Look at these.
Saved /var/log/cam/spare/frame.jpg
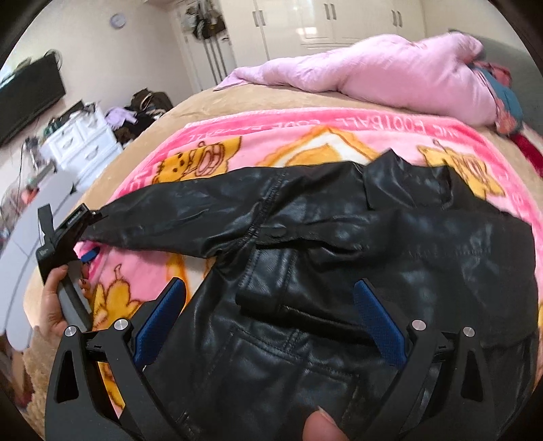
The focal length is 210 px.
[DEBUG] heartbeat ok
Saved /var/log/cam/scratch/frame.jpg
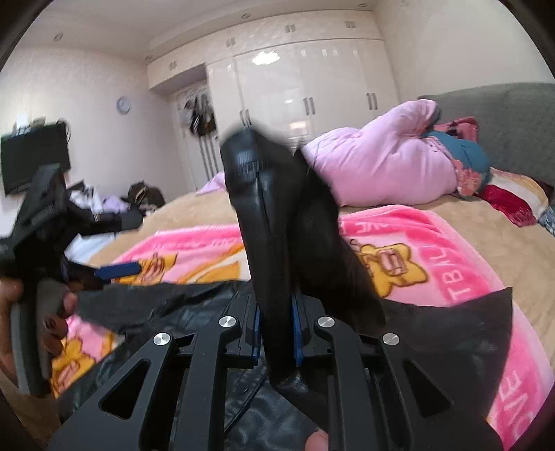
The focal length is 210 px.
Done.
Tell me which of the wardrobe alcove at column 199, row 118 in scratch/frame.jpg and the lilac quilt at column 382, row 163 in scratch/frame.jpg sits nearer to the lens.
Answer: the lilac quilt
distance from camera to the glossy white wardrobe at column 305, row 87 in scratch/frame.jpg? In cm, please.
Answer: 217.5 centimetres
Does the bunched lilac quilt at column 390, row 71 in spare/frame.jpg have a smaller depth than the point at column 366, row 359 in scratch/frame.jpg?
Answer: no
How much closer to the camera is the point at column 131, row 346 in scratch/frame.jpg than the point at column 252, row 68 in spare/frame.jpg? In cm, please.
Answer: 88.6 centimetres
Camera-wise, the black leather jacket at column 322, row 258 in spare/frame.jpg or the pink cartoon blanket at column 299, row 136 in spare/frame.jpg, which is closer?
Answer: the black leather jacket
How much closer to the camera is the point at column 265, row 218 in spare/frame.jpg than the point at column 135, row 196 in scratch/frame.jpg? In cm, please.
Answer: 178.7 centimetres
